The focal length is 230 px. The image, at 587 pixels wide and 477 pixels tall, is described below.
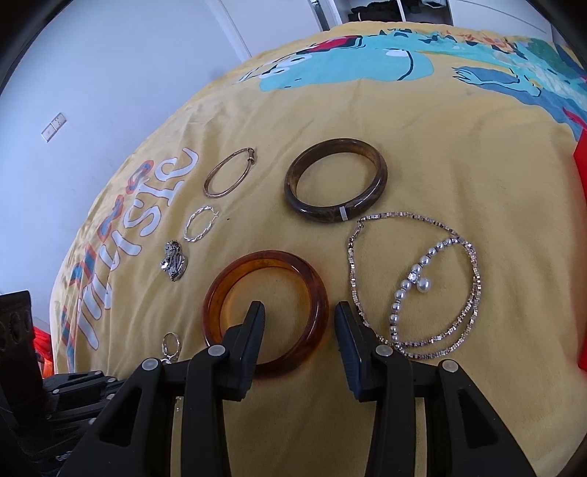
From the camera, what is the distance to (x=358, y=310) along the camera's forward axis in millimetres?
105

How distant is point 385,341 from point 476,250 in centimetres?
7.0

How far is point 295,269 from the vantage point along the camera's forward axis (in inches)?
4.78

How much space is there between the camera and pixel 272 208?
162 mm

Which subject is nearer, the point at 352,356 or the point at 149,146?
the point at 352,356

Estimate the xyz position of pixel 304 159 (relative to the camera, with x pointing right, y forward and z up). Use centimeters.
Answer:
(0.5, 17.0, 7.2)

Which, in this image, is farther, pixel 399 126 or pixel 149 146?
pixel 149 146

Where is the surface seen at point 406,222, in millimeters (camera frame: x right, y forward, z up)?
(61, 118, 16)

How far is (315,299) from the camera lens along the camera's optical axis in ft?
0.36

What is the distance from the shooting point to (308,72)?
0.30m

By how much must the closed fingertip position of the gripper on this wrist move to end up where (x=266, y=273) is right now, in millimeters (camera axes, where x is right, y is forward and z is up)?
(-21, 6, 22)

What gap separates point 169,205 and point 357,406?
25.6 cm

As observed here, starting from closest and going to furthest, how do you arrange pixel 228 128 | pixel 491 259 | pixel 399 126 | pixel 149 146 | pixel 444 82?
pixel 491 259
pixel 399 126
pixel 444 82
pixel 228 128
pixel 149 146

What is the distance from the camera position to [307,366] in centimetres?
9.9

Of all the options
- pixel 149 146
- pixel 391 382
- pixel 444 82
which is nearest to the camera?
pixel 391 382

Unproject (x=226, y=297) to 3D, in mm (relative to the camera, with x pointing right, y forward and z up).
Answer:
(-45, 136, -30)

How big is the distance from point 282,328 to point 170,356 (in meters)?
0.09

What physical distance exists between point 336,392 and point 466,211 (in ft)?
0.40

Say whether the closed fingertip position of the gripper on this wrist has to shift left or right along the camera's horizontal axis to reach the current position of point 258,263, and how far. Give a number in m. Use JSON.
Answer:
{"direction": "left", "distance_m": 0.026}

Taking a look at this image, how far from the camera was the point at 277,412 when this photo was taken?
0.09 meters

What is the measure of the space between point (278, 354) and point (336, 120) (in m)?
0.20

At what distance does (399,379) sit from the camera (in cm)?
6.2

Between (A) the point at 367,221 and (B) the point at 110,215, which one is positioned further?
(B) the point at 110,215

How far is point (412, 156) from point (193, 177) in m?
0.23

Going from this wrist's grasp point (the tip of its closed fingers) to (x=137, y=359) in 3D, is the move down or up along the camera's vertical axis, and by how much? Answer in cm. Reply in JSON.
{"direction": "down", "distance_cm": 5.1}

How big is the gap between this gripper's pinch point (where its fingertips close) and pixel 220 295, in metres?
0.05

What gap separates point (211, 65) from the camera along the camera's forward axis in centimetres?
136.5
